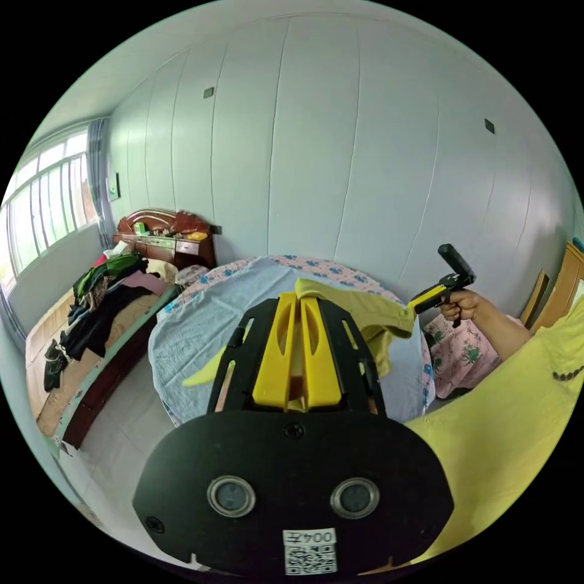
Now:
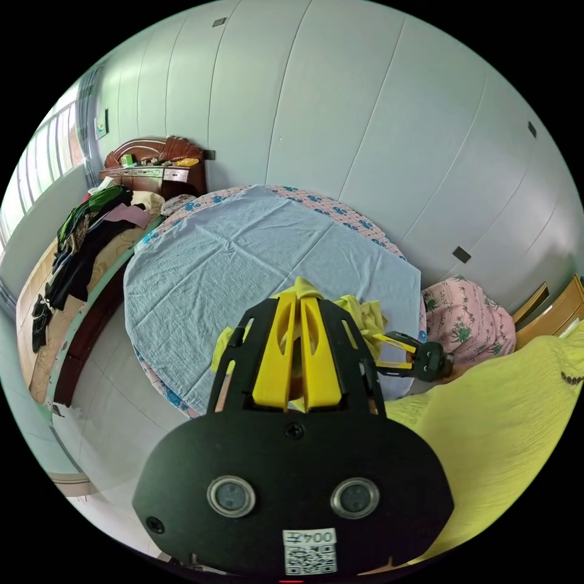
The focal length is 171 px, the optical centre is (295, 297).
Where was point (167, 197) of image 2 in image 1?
[180, 267]
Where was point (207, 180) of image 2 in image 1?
[216, 253]
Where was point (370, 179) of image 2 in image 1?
[358, 237]
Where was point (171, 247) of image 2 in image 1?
[192, 317]
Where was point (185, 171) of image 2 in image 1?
[196, 245]
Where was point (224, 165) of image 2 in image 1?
[230, 239]
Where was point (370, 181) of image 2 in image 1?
[358, 238]
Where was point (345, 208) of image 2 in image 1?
[340, 267]
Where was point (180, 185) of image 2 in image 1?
[192, 257]
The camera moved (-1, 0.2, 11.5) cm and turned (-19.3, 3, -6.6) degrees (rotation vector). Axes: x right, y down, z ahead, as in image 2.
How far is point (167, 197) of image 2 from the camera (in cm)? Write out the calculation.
Same point in image 1: (180, 267)
Lens distortion: too large to triangulate
Depth by eye ≈ 137.7 cm
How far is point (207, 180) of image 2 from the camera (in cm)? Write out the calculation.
Same point in image 1: (216, 253)
Lens distortion: too large to triangulate
Depth by eye ≈ 141.1 cm
